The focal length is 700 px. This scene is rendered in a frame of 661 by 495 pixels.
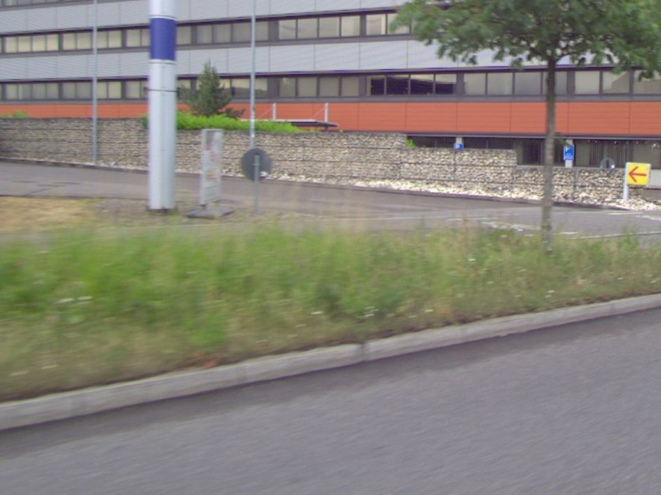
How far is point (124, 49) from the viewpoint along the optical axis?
57.5 m

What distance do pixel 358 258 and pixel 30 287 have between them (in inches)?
131

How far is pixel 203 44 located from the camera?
53623mm

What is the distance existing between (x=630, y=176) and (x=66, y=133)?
23.8 meters

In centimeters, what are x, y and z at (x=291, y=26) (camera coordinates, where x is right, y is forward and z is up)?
(-282, 5169, 1573)

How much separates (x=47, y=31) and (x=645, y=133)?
4960 centimetres

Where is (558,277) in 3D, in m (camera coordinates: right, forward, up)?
(2.59, 7.75, -0.34)

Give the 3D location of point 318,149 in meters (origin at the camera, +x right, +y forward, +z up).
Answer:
(-0.39, 25.54, 3.43)

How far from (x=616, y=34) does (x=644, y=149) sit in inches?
1362

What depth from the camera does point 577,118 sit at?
1548 inches

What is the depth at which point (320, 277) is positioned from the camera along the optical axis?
21.0ft

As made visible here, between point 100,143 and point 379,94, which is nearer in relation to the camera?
point 100,143

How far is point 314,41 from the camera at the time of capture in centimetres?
4834

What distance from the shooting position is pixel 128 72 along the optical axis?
57.6 m

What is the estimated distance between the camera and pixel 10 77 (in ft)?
212

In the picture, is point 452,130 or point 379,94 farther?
point 379,94

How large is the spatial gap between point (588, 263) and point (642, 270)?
659 millimetres

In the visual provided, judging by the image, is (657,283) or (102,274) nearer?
(102,274)

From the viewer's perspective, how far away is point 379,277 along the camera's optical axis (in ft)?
23.8

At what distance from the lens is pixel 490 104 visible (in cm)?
4205

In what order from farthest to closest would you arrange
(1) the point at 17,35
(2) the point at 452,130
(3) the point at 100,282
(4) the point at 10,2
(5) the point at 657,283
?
(4) the point at 10,2
(1) the point at 17,35
(2) the point at 452,130
(5) the point at 657,283
(3) the point at 100,282

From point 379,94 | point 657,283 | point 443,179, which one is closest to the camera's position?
point 657,283

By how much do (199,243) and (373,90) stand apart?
49.5m
